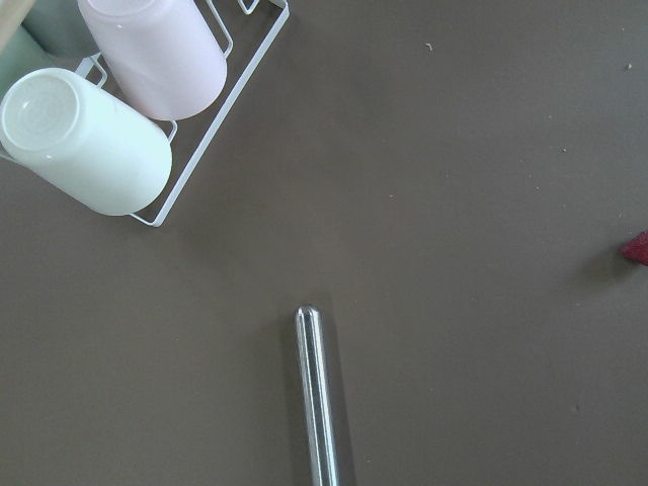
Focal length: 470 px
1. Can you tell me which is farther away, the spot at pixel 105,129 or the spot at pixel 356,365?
the spot at pixel 356,365
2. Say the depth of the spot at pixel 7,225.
416mm
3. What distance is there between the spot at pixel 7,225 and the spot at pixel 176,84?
235mm
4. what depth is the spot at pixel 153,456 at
397mm
